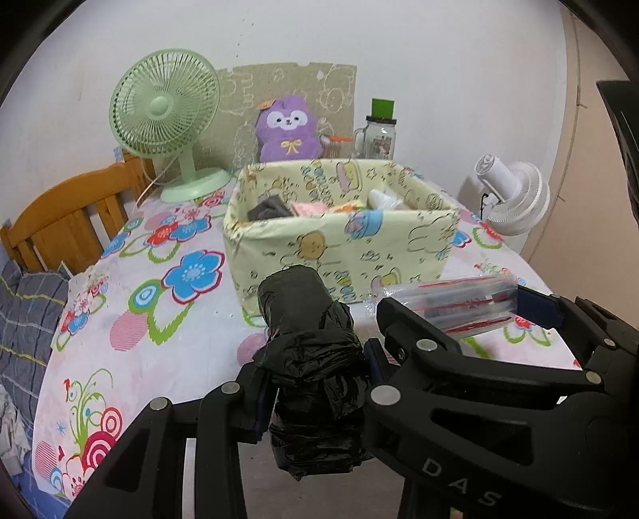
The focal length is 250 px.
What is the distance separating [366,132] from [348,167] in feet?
0.956

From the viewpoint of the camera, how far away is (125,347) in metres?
0.184

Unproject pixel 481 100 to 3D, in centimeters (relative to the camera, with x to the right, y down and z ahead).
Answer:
(54.2, -60.9, 53.6)

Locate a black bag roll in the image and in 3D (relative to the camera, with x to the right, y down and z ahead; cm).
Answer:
(307,347), at (-0.6, 2.7, 9.4)

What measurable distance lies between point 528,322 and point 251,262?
1.010 feet

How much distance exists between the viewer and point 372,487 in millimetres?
116

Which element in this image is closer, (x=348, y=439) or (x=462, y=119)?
(x=348, y=439)

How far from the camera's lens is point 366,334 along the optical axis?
21.0 centimetres

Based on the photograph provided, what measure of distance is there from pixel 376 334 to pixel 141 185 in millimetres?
670

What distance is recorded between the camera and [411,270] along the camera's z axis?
0.708ft

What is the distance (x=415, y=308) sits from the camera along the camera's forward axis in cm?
11.8

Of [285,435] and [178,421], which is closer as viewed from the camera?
[178,421]

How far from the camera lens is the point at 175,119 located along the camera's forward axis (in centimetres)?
29.7

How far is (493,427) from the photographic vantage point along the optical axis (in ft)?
0.129

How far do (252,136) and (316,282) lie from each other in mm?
576

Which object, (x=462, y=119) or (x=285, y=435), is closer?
(x=285, y=435)

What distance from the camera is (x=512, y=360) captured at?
0.180m

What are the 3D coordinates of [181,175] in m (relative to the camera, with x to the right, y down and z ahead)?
(-0.315, -0.233, 0.452)
